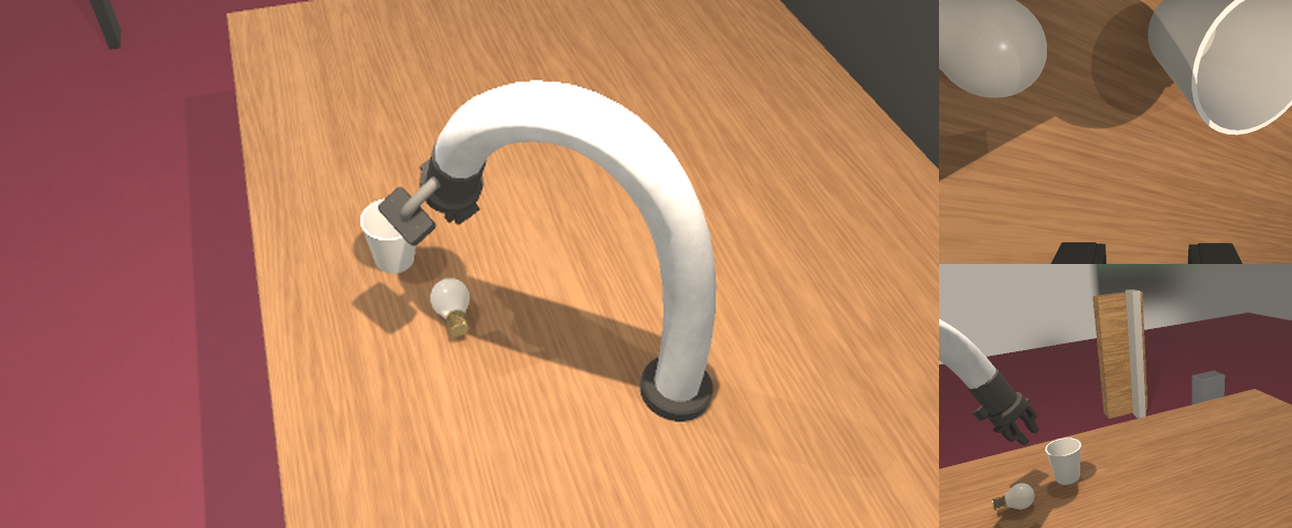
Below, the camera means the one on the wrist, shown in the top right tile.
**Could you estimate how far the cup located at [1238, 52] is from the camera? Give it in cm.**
Roughly 21.7 centimetres from the viewpoint.

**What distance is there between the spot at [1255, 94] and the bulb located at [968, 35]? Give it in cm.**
approx 16.5 centimetres

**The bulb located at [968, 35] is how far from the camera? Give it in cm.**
It's about 14.7 centimetres away.

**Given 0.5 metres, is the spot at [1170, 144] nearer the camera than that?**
yes

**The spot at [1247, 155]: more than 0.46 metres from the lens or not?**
no

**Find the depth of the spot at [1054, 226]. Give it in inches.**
It's 11.2 inches away.

